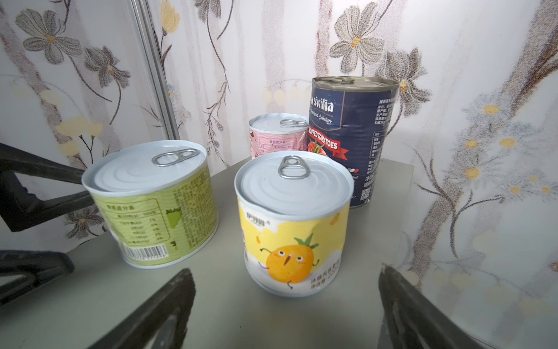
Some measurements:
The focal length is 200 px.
Of the spot at x=109, y=148 and the spot at x=225, y=304, the camera is closer to the spot at x=225, y=304.
The spot at x=341, y=172 sits 0.139 m from the camera.
Depth comparison of the spot at x=470, y=267 and the spot at x=96, y=249: the farther is the spot at x=470, y=267.
Looking through the camera, the spot at x=256, y=267 is about 0.125 m away.
The depth of the spot at x=271, y=28 is 0.420 m.
The 3D distance between the spot at x=109, y=148 and the spot at x=225, y=304 comes to 0.689 m.
